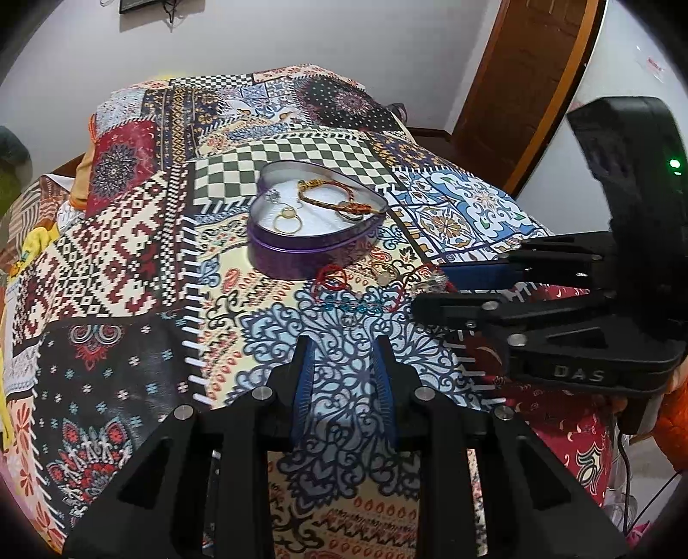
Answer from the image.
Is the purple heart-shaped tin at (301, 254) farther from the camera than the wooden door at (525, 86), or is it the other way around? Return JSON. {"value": "wooden door"}
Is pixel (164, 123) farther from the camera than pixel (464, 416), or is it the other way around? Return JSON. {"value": "pixel (164, 123)"}
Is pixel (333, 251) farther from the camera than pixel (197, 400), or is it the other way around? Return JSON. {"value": "pixel (333, 251)"}
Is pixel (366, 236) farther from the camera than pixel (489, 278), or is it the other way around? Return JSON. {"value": "pixel (366, 236)"}
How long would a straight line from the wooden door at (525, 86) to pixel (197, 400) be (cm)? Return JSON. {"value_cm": 208.5}
